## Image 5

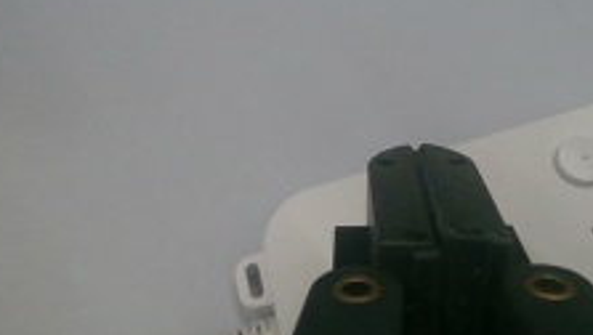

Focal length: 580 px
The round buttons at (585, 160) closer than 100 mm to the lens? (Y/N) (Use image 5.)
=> N.
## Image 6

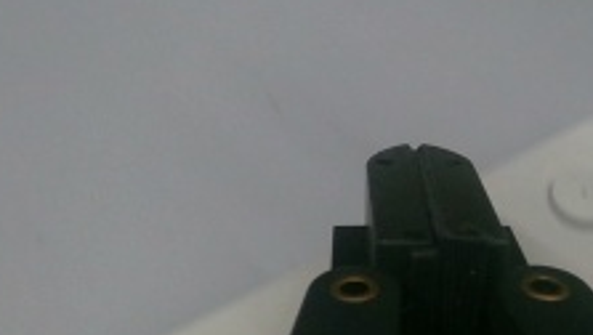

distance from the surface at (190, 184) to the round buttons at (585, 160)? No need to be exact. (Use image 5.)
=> Approx. 126 mm.
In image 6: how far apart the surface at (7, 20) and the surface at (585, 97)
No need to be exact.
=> Approx. 206 mm.
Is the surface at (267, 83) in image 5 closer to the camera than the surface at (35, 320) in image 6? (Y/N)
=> N.
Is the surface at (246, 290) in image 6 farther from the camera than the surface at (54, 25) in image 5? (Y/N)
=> N.
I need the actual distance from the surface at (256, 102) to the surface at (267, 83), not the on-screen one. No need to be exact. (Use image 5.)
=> Approx. 9 mm.
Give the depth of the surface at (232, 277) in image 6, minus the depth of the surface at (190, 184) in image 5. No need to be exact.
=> -47 mm.
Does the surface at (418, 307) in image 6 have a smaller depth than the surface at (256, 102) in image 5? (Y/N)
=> Y.
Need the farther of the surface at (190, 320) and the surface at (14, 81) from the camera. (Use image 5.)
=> The surface at (14, 81).
